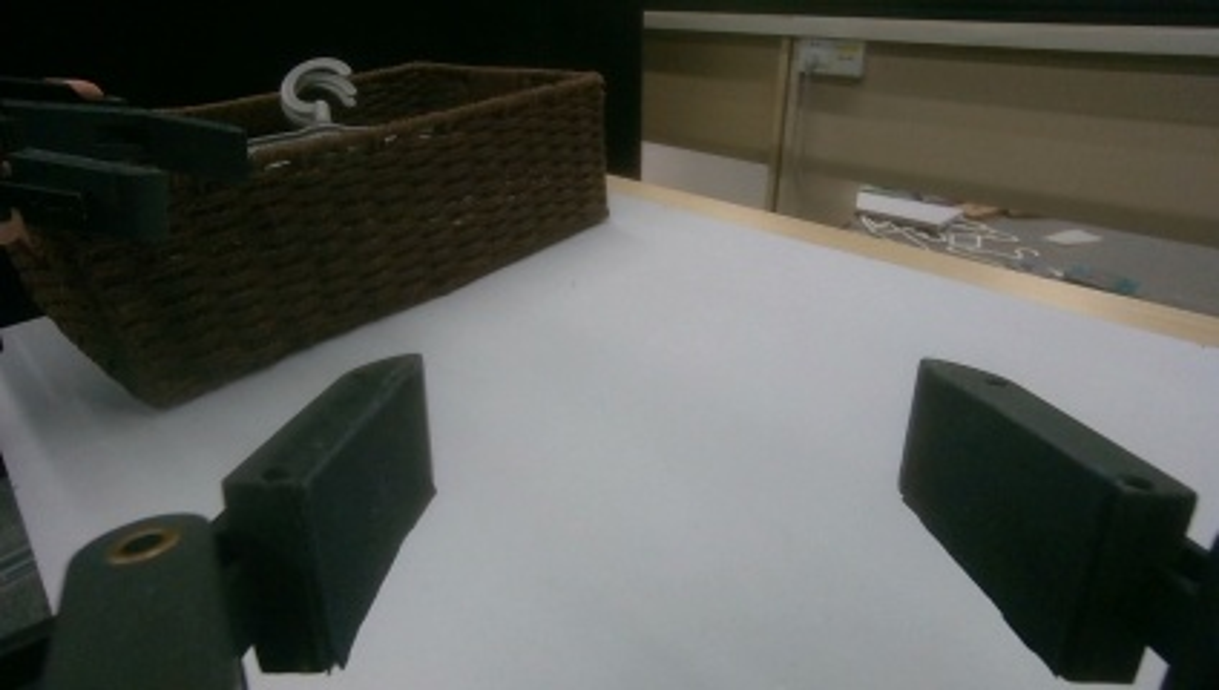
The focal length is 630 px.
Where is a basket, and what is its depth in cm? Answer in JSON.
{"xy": [378, 214], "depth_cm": 39.3}
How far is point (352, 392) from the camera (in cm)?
8.3
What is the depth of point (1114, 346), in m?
0.360
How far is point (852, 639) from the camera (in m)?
0.215
